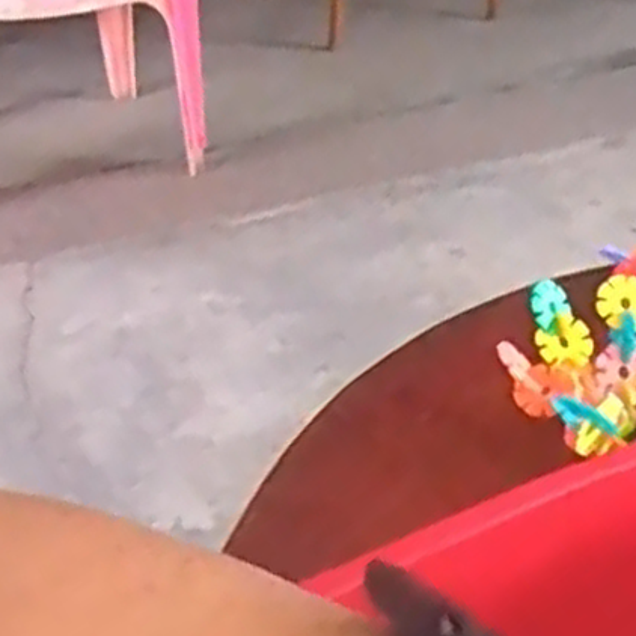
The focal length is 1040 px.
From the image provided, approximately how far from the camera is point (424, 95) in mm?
2191

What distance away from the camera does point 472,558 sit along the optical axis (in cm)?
31.6

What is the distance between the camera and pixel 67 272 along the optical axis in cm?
156.1

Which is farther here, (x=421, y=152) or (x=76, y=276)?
(x=421, y=152)

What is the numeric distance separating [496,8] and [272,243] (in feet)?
3.343

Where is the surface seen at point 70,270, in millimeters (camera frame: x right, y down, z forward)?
(-379, -72, 1566)

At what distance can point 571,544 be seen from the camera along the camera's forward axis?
335 mm

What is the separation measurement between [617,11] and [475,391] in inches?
71.75

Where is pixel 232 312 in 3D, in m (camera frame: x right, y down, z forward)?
(-0.125, -0.008, 1.527)

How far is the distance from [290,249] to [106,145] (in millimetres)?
609

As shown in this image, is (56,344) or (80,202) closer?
(56,344)

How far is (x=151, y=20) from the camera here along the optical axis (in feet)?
6.210

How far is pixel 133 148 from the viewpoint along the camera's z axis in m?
2.040

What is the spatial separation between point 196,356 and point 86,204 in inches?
17.25

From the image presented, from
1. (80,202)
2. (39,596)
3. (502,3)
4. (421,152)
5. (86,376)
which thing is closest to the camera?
(39,596)

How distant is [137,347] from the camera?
1458mm

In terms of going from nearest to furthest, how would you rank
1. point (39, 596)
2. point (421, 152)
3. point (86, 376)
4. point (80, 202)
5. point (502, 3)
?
point (39, 596) → point (86, 376) → point (80, 202) → point (421, 152) → point (502, 3)

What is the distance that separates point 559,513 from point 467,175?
1503mm

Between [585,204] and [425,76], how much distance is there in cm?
59.3

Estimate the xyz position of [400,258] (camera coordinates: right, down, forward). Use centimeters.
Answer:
(12.5, -9.3, 163.6)

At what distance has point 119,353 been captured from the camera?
1459 mm

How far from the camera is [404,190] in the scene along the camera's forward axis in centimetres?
175.3
